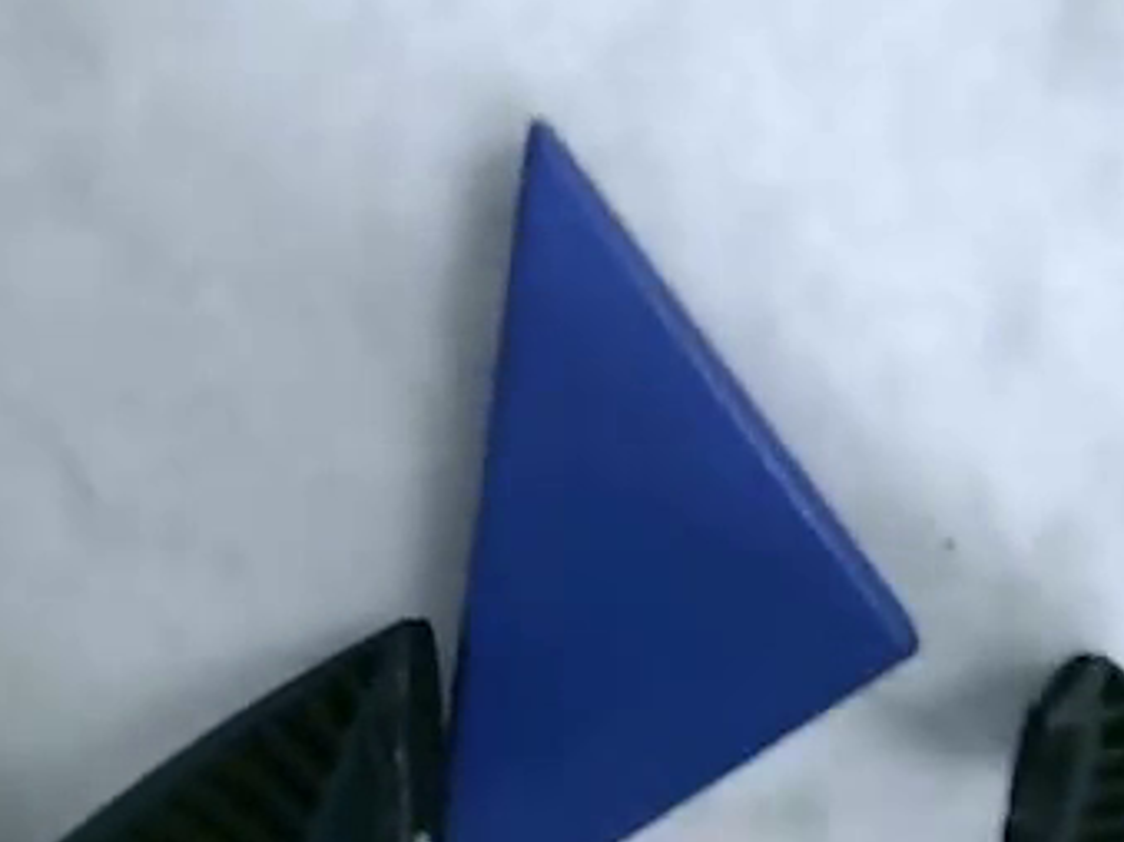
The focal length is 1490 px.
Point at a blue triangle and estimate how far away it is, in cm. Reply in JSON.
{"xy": [678, 608], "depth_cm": 12.1}
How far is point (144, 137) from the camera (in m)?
0.12
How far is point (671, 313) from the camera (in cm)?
11.6
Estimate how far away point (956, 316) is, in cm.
11.5
